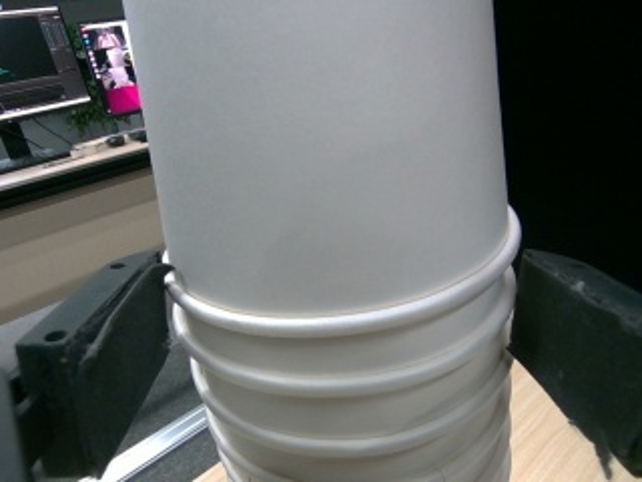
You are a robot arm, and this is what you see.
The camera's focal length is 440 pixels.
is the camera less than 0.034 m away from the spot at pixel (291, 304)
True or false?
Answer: False.
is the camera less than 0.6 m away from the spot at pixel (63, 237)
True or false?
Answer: False.
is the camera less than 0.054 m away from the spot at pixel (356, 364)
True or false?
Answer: False.
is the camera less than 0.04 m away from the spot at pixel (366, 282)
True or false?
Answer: False.
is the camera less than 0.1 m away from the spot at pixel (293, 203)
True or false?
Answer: True.
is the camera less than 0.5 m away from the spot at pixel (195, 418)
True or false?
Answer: False.
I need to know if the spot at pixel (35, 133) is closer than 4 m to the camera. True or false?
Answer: True.
